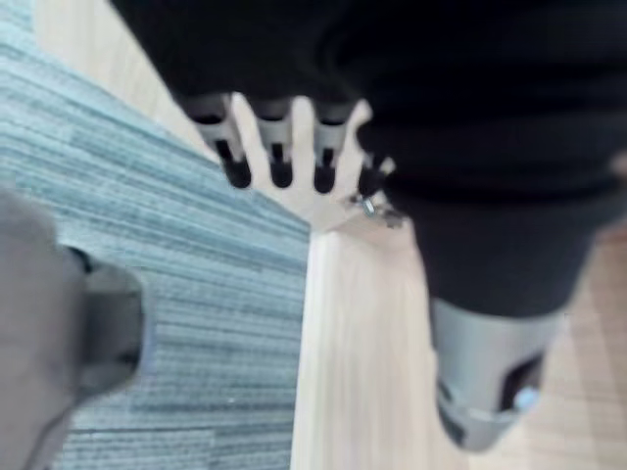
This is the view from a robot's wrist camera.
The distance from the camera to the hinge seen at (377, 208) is 41.1 centimetres.
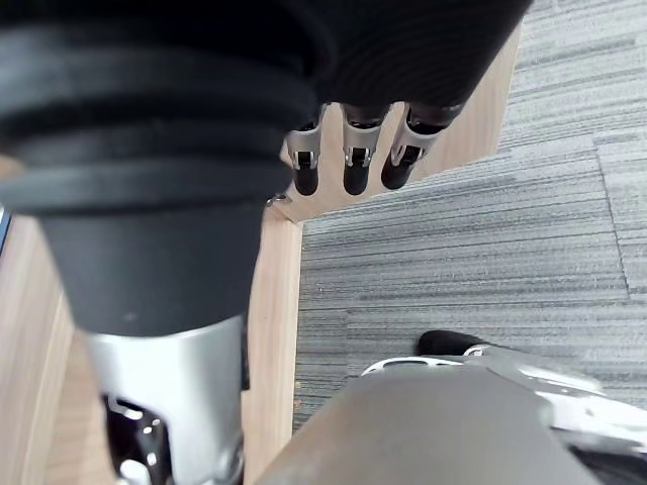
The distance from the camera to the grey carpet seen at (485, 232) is 61.1 centimetres.
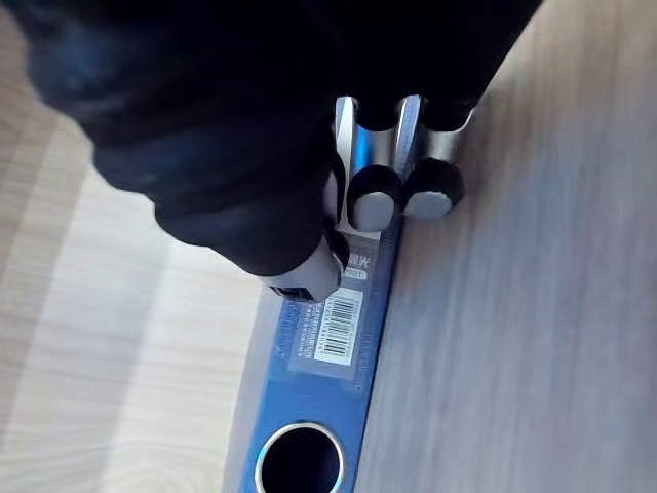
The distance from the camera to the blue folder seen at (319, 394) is 14.5 centimetres.
